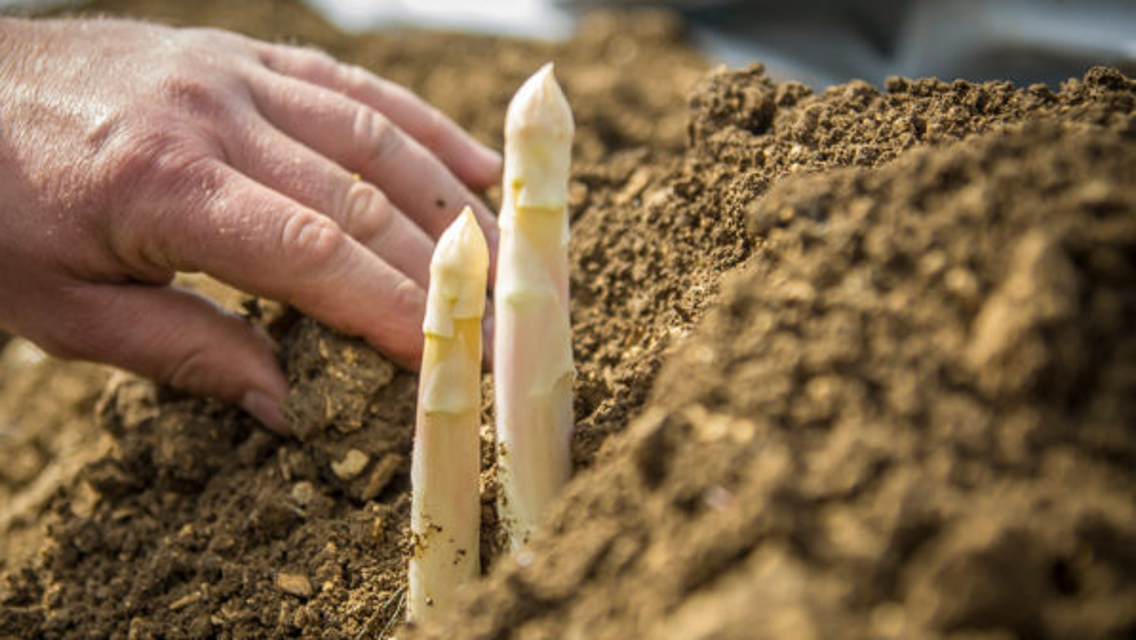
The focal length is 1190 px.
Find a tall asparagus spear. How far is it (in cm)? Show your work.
Location: (535, 307)
Edges: (516, 547), (543, 67)
Span in the image = sqrt((543 - 516)**2 + (547 - 67)**2) = 481 px
Real span ~ 14.0 cm
Depth = focal length * real span / span in the image = 1190 * 14.0 / 481 = 34.6 cm
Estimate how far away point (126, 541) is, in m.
0.45
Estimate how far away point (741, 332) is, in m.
0.31
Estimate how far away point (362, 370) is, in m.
0.45
